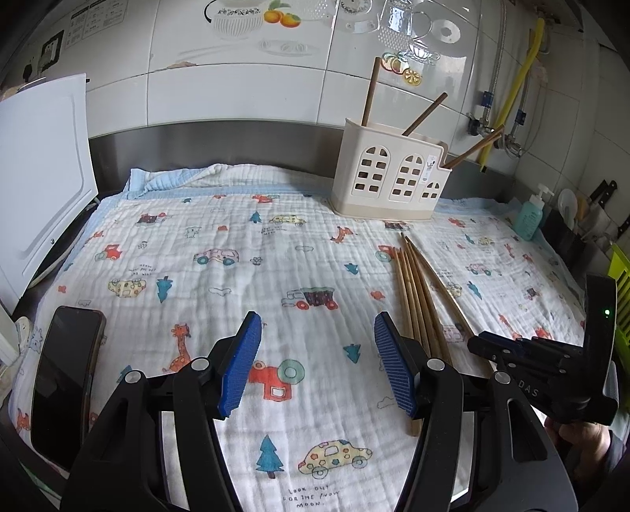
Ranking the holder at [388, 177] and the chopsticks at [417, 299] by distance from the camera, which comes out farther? The holder
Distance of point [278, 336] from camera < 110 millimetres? No
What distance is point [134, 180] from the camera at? Approximately 337 millimetres
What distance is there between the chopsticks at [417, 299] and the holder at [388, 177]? Approximately 184 millimetres
